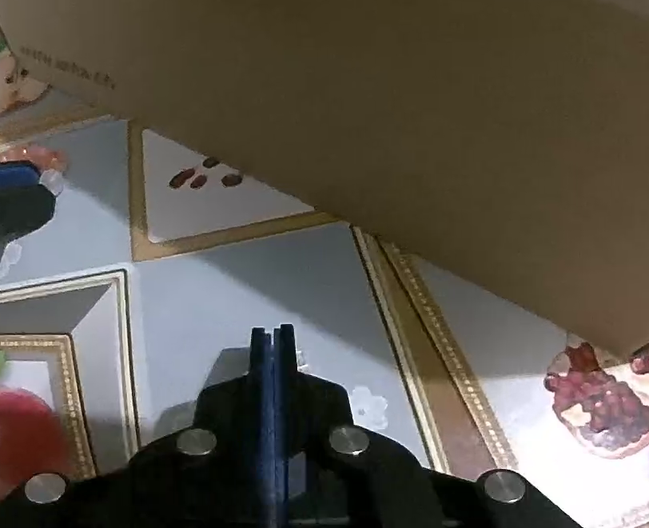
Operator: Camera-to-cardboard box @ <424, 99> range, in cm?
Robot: 9.6 centimeters
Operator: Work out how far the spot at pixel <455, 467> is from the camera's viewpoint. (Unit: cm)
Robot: 11.8 centimeters
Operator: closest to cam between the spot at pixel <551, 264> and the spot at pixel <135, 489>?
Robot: the spot at pixel <135, 489>
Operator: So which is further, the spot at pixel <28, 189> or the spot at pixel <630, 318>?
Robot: the spot at pixel <28, 189>
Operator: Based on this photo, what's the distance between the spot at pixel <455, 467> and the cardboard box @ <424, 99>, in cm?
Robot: 9.1 centimeters
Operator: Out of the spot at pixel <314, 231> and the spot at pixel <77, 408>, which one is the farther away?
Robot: the spot at pixel <314, 231>
